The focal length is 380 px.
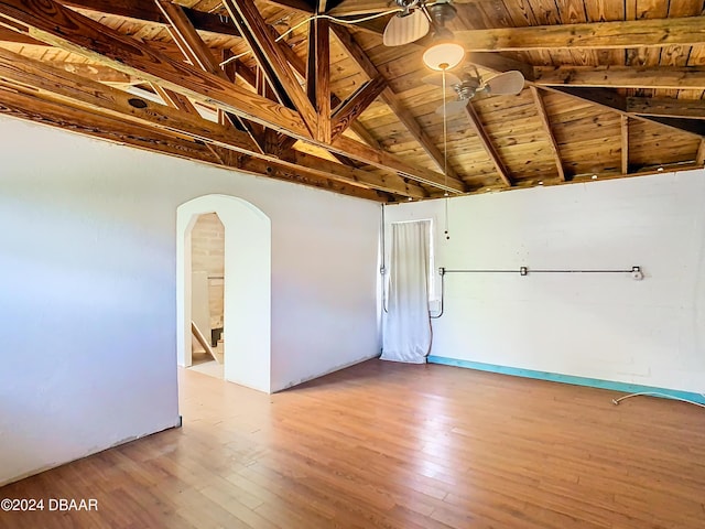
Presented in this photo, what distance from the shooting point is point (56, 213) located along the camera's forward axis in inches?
112

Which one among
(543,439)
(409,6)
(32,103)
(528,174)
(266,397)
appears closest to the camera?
(409,6)

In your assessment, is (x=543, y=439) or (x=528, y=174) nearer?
(x=543, y=439)

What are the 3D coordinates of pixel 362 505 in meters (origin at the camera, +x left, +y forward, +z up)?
(-0.07, 2.38, -1.52)

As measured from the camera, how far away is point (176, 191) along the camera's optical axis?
3.57m

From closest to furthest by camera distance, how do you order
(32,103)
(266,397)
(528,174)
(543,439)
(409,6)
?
(409,6) → (32,103) → (543,439) → (266,397) → (528,174)

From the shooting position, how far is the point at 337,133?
297 centimetres

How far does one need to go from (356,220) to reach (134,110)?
3.64 m

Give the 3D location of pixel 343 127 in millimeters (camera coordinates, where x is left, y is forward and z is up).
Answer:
(75, 3033, 1103)

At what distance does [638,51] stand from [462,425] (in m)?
3.37

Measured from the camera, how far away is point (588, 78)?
9.88ft

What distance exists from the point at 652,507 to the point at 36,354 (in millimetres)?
4278

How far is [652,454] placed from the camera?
2.98 metres

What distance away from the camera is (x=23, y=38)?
232 centimetres

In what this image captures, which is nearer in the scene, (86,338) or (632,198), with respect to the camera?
(86,338)

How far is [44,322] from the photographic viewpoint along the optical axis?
2.79 metres

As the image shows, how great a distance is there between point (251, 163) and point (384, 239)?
286 cm

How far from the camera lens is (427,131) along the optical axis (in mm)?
4527

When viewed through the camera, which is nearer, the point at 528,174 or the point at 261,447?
the point at 261,447

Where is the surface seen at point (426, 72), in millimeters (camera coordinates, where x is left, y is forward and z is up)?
(-701, 3559, 1813)

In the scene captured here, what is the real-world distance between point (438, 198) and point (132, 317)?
442cm

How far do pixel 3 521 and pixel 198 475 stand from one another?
1.08 m

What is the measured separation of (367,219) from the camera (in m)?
6.07
